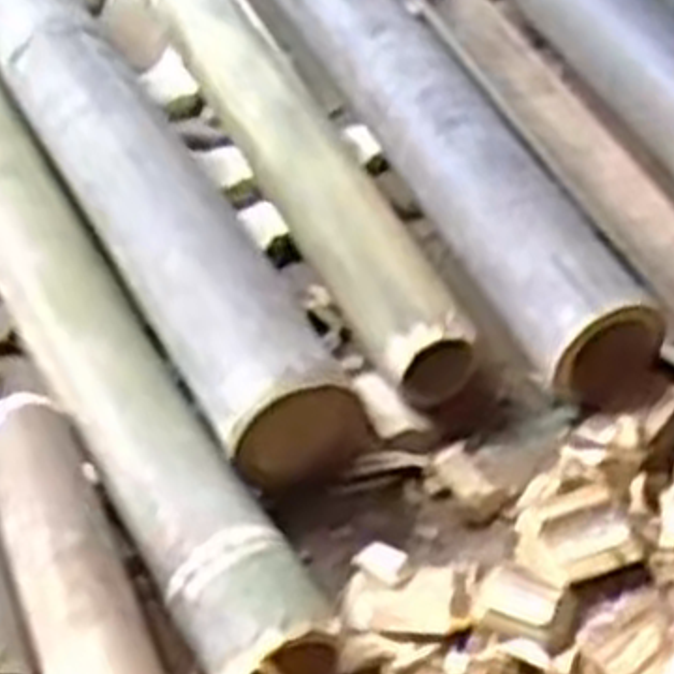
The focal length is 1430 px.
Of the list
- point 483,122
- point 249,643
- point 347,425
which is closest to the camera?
point 249,643

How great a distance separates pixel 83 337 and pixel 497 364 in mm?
229

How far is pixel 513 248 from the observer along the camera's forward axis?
0.786 metres

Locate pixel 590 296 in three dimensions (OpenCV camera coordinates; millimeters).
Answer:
(132, -21, 736)

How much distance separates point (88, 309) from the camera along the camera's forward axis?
80.9cm

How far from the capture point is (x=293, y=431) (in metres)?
0.744

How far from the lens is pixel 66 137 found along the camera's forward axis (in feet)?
2.958

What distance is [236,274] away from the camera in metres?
0.780

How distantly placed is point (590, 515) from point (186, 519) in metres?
0.198

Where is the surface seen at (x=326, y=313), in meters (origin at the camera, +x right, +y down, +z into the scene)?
(-0.006, -0.014, 0.840)

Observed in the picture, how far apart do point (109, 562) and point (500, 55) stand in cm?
44.6

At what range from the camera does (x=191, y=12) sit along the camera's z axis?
1005mm

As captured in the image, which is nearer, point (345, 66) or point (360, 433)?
point (360, 433)

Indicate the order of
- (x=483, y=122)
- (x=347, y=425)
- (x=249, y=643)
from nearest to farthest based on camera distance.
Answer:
(x=249, y=643) → (x=347, y=425) → (x=483, y=122)

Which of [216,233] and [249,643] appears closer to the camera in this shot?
[249,643]

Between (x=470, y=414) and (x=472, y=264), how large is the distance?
0.087 metres

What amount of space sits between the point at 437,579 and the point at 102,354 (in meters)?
0.213

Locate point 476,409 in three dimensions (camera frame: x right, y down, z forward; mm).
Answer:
(79, 41, 808)

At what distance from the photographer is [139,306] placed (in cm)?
81.7

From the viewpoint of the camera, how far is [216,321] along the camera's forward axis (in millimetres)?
767

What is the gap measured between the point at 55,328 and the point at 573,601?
12.32 inches

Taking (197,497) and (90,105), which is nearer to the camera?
(197,497)

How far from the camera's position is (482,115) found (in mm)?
868
